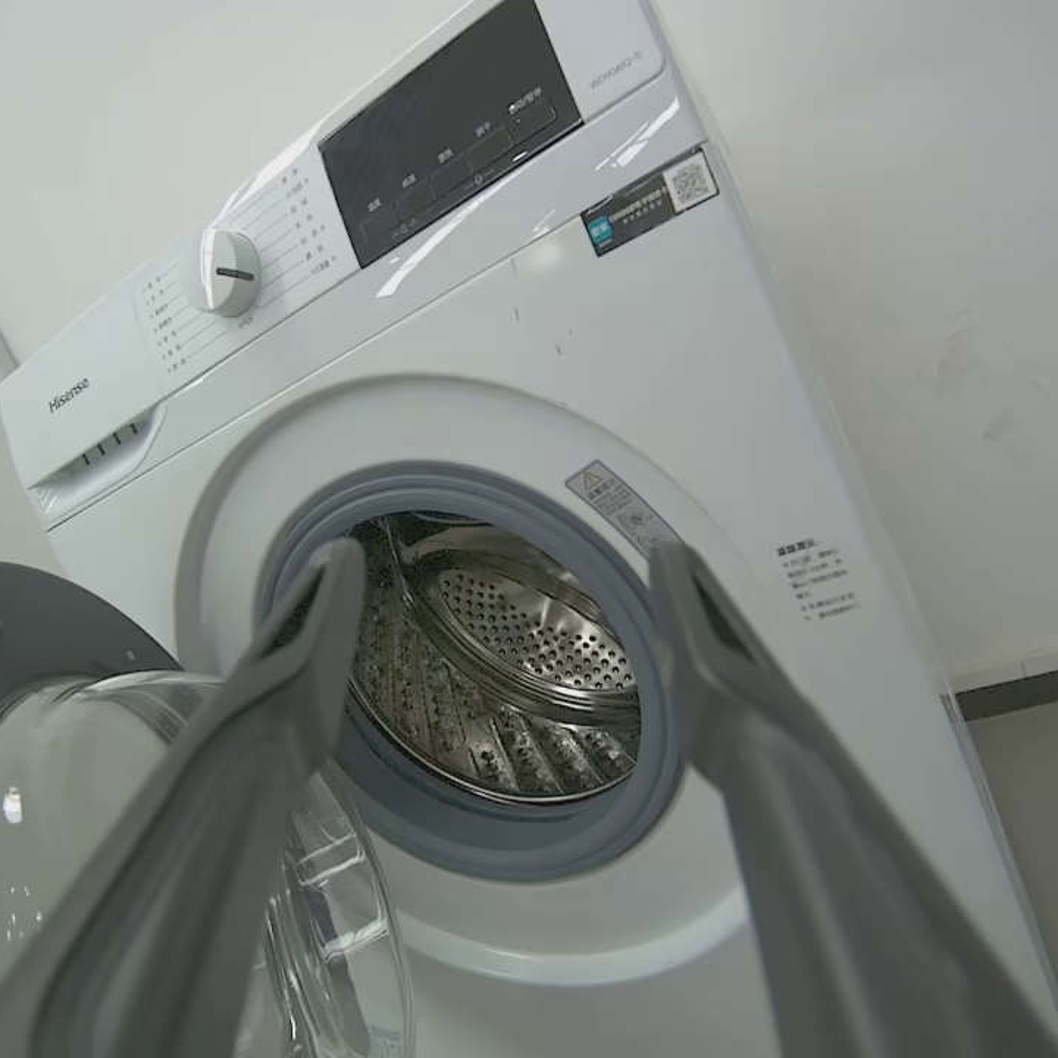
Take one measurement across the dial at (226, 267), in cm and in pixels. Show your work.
Actual size ≈ 5.3 cm
Endpoints: (211, 312), (238, 233)
Size in the image = √((238 − 211)² + (312 − 233)²) = 83 px
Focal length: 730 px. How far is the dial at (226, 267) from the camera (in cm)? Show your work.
Distance from the camera = focal length × actual size ÷ size in the image = 730 × 5.3 ÷ 83 = 46.6 cm
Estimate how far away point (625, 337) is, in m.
0.383
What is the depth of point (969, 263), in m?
0.797
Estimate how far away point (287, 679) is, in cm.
8.5
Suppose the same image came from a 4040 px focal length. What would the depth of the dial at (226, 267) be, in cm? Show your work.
Distance from the camera = focal length × actual size ÷ size in the image = 4040 × 5.3 ÷ 83 = 258.0 cm
